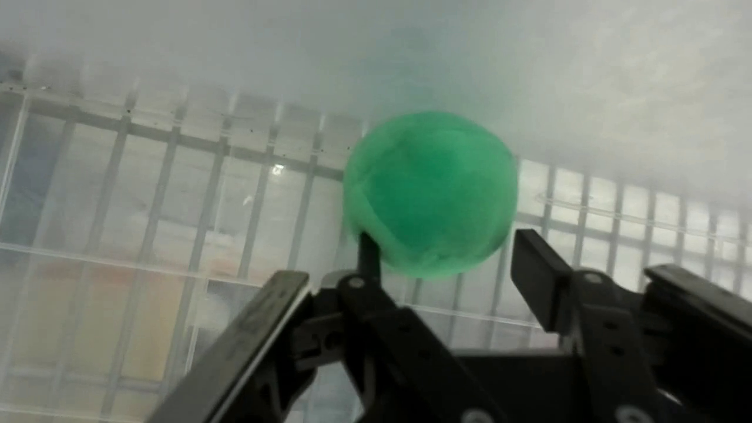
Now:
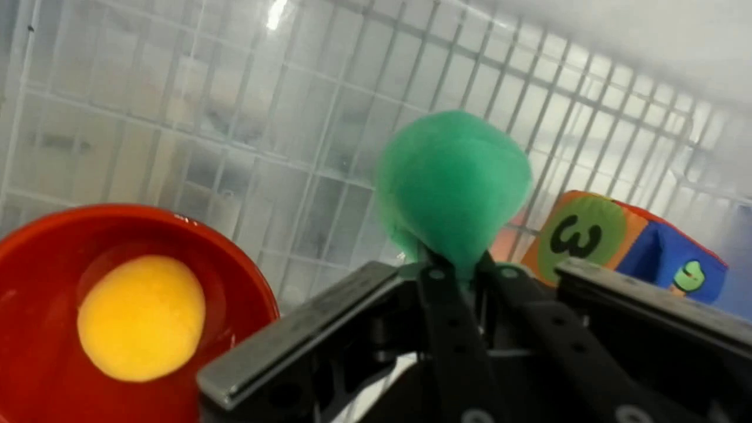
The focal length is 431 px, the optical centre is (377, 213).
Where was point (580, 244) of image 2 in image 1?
out of view
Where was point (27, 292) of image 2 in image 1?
out of view
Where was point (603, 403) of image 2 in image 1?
on the gripper
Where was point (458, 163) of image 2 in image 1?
moved
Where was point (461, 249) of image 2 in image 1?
moved
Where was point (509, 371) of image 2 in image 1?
on the gripper
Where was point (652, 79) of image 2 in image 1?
out of view
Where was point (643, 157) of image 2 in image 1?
out of view
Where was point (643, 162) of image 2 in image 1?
out of view
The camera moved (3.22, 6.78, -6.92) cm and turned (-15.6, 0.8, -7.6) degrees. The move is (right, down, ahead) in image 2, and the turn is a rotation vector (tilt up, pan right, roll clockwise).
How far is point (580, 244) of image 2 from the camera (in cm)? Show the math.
In image 1: out of view, so can't triangulate
Estimated depth ~ 26.3 cm
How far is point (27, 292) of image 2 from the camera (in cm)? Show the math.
In image 1: out of view, so can't triangulate
Estimated depth ~ 23.2 cm
